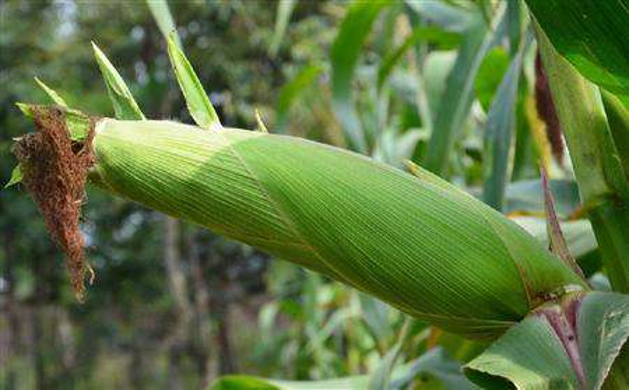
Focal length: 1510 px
Can you see whether pixel (496, 139) or the green husk @ (338, 220) is farther from the camera? Answer: pixel (496, 139)
distance from the pointed leaf tip @ (192, 87) to the green husk @ (338, 220)? Answer: 9.5cm
What distance separates the pointed leaf tip @ (192, 87) from the camera? Answer: 67.4cm
Estimate how far from the lens pixel (572, 3) is. Answer: 62.7cm
Depth reading at pixel (284, 175)? Answer: 64.0cm
For this image, determine the depth of pixel (288, 243). Answer: 64.7cm
